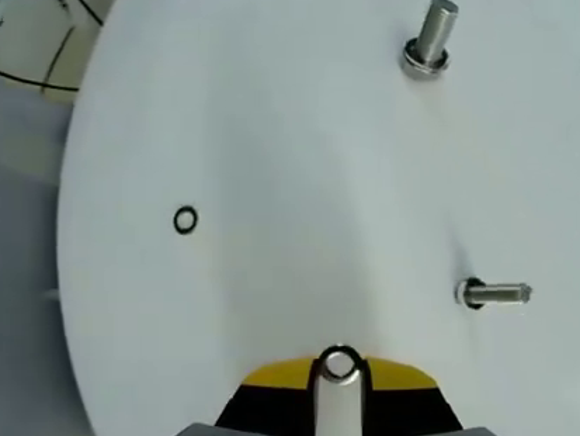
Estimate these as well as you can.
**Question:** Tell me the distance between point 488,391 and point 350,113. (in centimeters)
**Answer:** Looks like 21.0 centimeters.

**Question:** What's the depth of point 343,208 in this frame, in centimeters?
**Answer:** Depth: 17.7 centimeters.

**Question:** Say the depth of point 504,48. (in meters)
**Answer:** About 0.197 meters.

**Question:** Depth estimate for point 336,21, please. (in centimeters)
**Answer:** The depth is 21.8 centimeters.

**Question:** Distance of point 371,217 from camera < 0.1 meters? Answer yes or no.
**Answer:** No

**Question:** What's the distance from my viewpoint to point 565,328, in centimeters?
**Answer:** Estimated at 13.4 centimeters.

